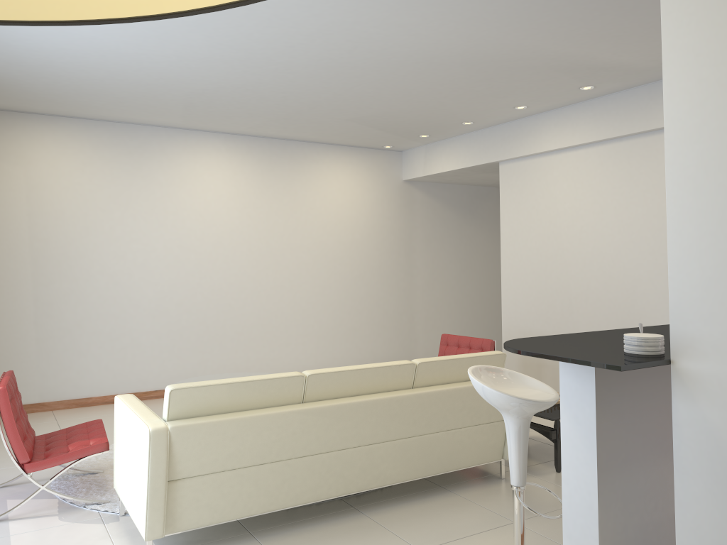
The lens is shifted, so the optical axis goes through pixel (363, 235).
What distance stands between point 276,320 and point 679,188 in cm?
645

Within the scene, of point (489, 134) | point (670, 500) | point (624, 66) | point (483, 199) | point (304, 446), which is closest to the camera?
point (670, 500)

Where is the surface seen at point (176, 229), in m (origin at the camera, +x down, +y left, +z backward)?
(-0.07, 2.23, -7.49)

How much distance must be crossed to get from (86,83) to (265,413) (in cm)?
379

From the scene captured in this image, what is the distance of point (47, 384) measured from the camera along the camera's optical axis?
22.0 feet

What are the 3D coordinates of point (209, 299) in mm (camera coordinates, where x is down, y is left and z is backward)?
(776, 1880, -7652)

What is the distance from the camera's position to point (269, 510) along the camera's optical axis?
355cm

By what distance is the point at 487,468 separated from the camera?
475cm

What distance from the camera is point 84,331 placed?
6.92 metres

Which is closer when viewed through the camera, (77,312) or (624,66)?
(624,66)

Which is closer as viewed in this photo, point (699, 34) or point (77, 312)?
point (699, 34)

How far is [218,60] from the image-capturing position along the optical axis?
5.07 m

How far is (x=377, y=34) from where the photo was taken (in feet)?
14.8

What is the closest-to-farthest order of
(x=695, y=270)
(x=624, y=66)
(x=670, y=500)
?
(x=695, y=270), (x=670, y=500), (x=624, y=66)

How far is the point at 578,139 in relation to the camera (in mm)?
6477

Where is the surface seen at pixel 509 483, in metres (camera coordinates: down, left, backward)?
(1.74, -1.02, -4.41)

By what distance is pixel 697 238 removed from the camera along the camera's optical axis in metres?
2.11

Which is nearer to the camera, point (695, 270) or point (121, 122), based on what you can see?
point (695, 270)

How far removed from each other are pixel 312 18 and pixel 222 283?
170 inches

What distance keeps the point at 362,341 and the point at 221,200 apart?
276cm

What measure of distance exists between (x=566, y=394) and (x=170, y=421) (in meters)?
1.97

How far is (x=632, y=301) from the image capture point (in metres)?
6.00

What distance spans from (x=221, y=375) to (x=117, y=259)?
189 centimetres
